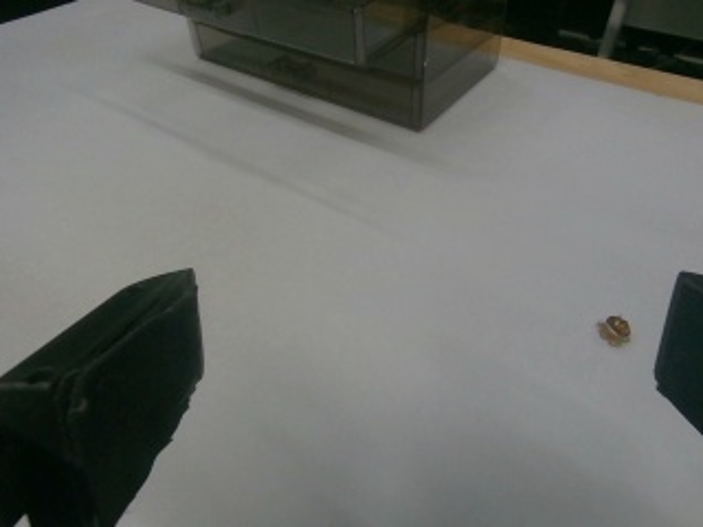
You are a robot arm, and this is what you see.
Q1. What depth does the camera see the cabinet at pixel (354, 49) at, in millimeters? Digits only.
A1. 255

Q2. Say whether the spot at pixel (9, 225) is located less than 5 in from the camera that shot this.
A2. no

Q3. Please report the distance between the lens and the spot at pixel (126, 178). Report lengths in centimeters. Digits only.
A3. 31.5

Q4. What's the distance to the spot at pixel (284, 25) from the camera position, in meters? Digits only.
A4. 0.275

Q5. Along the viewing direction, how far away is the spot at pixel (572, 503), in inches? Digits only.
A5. 6.5

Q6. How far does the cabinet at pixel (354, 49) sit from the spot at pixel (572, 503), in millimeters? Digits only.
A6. 233

